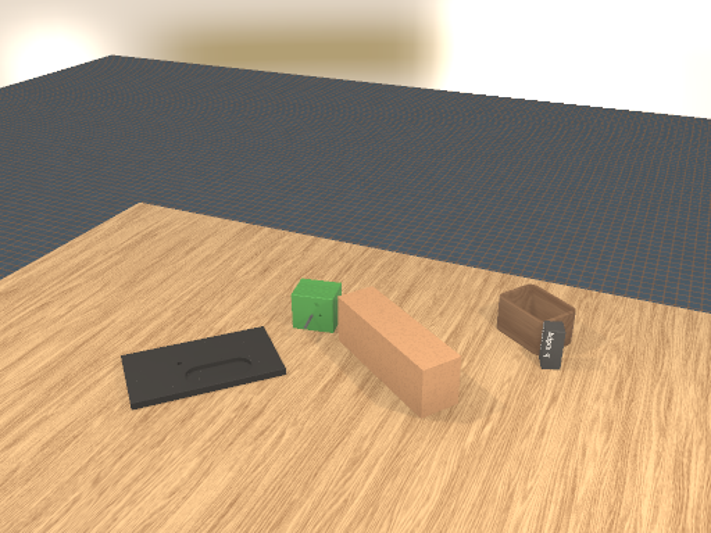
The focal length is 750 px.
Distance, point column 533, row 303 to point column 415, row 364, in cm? 30 cm
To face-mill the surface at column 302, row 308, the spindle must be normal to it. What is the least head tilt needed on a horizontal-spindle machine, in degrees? 1°
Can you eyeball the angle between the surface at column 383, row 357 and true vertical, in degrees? 0°
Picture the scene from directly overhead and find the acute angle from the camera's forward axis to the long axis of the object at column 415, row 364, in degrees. 31°
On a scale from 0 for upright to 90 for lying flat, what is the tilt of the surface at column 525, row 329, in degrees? 0°
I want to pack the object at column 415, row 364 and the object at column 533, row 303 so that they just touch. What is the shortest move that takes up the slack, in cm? 16 cm
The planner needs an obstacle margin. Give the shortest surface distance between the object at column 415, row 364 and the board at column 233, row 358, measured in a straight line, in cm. 10 cm
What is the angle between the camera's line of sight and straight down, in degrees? 62°
